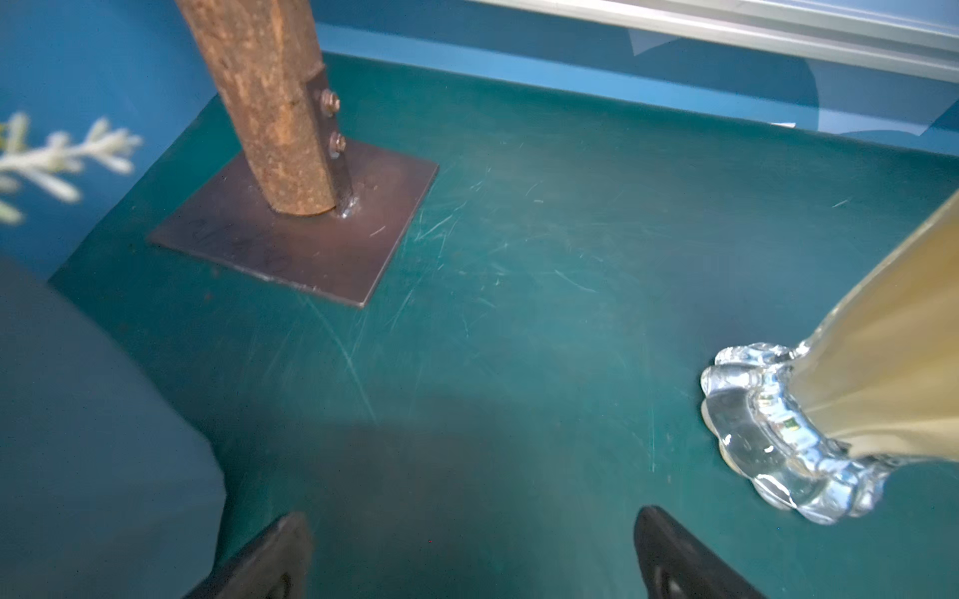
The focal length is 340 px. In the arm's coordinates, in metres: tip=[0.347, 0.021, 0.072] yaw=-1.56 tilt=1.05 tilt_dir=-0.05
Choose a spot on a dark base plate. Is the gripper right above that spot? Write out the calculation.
Dark base plate: pixel (327, 254)
Going straight down, the gripper lands at: (459, 524)
Error right in the picture ~ -0.085 m
Error up in the picture ~ 0.135 m
Picture right, in the arm's axes = (cos(yaw), sin(yaw)) = (cos(-1.56), sin(-1.56)) = (0.011, -1.000)
Picture up, in the arm's axes = (-sin(yaw), cos(yaw)) = (1.000, 0.011)
Move = error right * picture right + error up * picture up = -0.085 * (0.011, -1.000) + 0.135 * (1.000, 0.011) = (0.134, 0.086) m
Goal = tip + move = (0.347, 0.021) + (0.134, 0.086) = (0.481, 0.107) m
Length of the move = sqrt(0.134**2 + 0.086**2) = 0.159 m
Lined up (within 0.02 m)? 0.159 >= 0.02, so no
